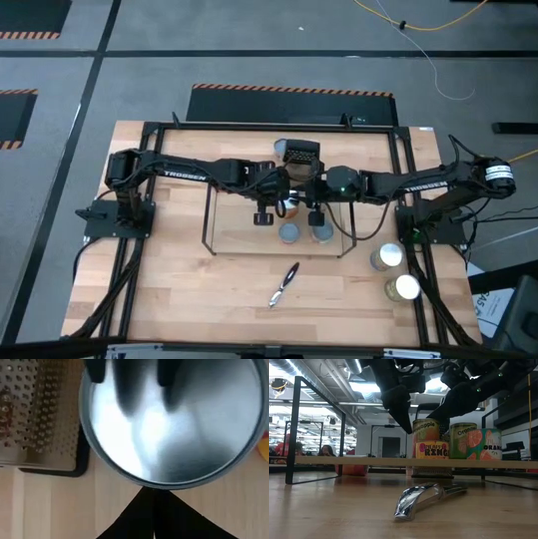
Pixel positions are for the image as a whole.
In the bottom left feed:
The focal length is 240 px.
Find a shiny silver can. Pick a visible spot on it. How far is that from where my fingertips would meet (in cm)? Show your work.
Where the fingertips would meet: at (151, 494), depth ≈ 11.0 cm
Shiny silver can: at (175, 405), depth ≈ 9.3 cm
Ahead = object depth - fingertip depth = 9.3 - 11.0 = -1.7 cm
Right of the fingertips ≈ 0.8 cm
Down from the fingertips ≈ -3.7 cm
Straight-line distance = √(ahead² + right² + down²) = √((-1.7)² + 0.8² + (-3.7)²) = 4.1 cm
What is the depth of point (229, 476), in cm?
16.9
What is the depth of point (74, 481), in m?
0.24
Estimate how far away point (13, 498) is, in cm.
25.5
